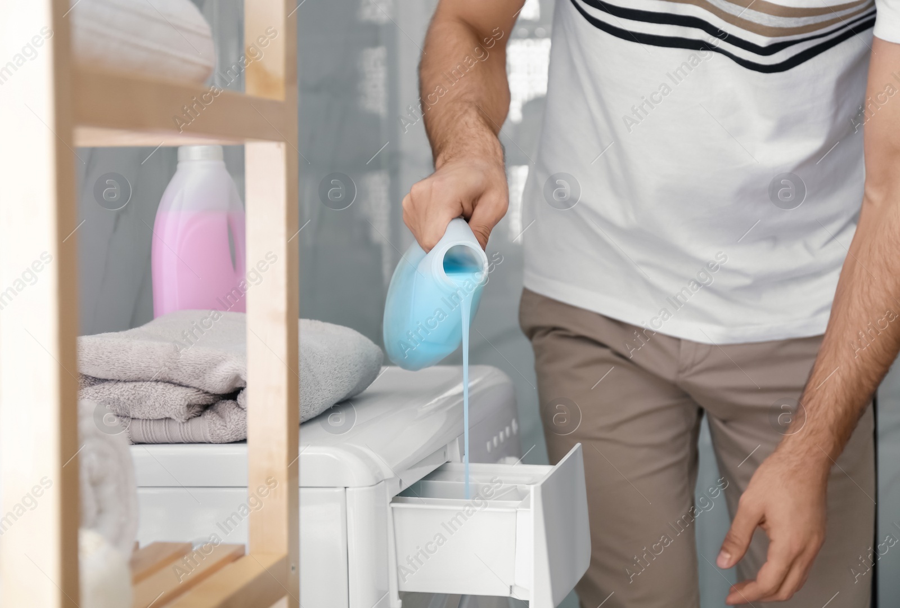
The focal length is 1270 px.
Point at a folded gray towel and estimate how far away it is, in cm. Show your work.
Location: (214, 372)
Endpoints: (81, 378), (381, 361)
Size in pixels = √((381 − 81)² + (378 − 361)²) = 300 px
Physical size ≈ 31.3 cm
Distance = focal length × physical size ÷ size in pixels = 1270 × 31.3 ÷ 300 = 132.5 cm
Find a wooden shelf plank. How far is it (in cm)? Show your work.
Location: (169, 113)
Endpoints: (72, 106), (293, 121)
Size in pixels = √((293 − 72)² + (121 − 106)²) = 222 px
Physical size ≈ 16.4 cm
Distance = focal length × physical size ÷ size in pixels = 1270 × 16.4 ÷ 222 = 93.8 cm
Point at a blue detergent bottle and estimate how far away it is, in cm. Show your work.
Location: (434, 298)
Endpoints: (401, 367), (468, 225)
Size in pixels = √((468 − 401)² + (367 − 225)²) = 157 px
Physical size ≈ 16.9 cm
Distance = focal length × physical size ÷ size in pixels = 1270 × 16.9 ÷ 157 = 136.7 cm
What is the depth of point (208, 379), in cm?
129.8
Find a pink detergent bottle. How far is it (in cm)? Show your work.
Location: (200, 237)
Endpoints: (196, 307), (202, 145)
Size in pixels = √((202 − 196)² + (307 − 145)²) = 162 px
Physical size ≈ 19.3 cm
Distance = focal length × physical size ÷ size in pixels = 1270 × 19.3 ÷ 162 = 151.3 cm
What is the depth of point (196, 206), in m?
1.491
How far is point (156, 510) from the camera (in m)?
1.262
